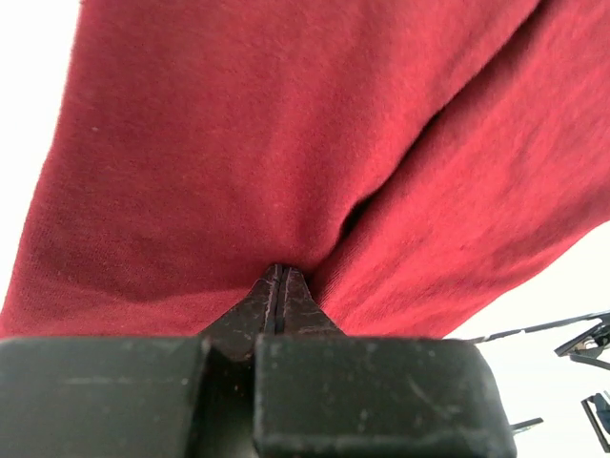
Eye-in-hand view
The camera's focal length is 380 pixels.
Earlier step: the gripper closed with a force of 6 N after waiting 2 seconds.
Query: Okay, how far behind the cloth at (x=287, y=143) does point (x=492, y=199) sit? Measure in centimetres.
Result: 5.6 cm.
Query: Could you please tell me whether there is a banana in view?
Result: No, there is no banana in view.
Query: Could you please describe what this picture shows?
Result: A dark gripper is touching or holding a piece of red fabric against a bright white background, with some thin dark objects at the lower right.
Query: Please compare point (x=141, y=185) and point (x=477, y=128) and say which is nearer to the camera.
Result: Point (x=141, y=185).
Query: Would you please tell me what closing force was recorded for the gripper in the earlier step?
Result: 6 N
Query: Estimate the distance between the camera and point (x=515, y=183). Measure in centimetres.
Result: 16.5 cm.
